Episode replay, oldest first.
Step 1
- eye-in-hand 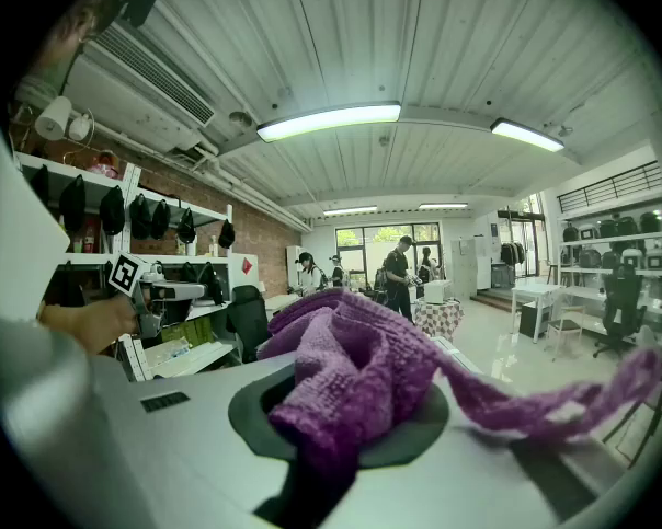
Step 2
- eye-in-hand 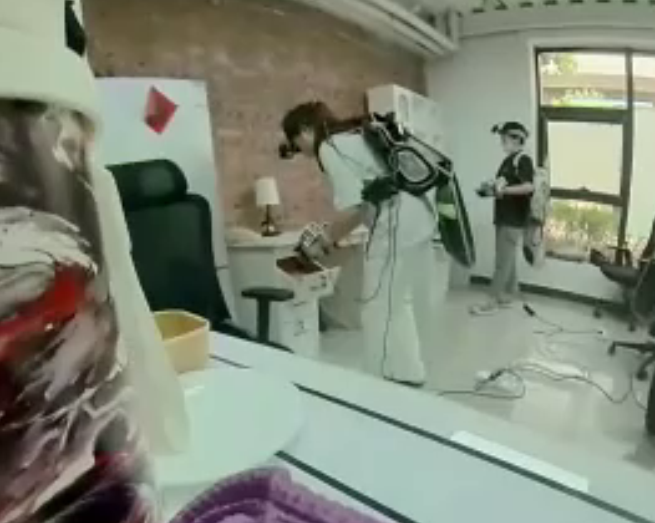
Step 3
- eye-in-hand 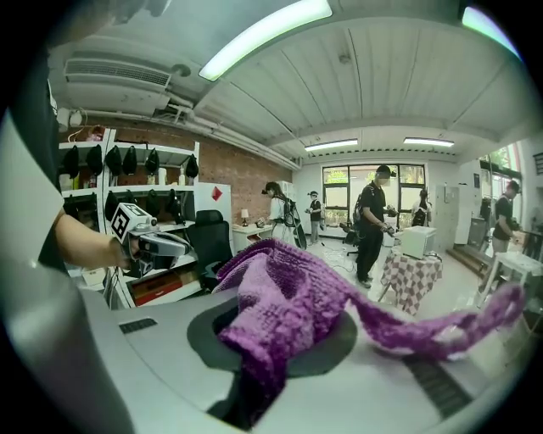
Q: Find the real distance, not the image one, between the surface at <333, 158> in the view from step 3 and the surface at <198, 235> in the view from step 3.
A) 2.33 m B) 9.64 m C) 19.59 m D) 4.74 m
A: D
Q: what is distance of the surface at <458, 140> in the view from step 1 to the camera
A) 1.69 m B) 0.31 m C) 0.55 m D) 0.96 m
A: A
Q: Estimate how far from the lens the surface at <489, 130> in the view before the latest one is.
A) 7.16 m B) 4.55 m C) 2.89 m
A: B
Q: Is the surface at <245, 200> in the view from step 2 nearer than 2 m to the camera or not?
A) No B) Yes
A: A
